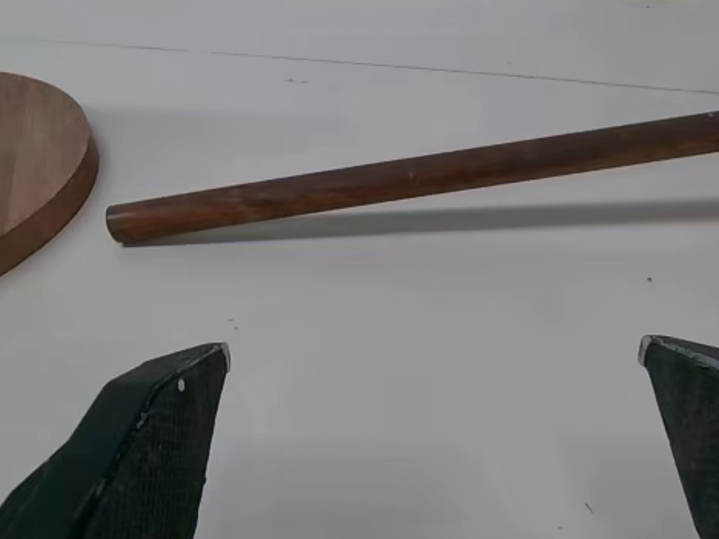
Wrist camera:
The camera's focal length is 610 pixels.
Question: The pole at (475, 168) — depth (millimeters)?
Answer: 180

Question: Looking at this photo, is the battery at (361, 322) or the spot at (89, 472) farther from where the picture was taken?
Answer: no battery visible

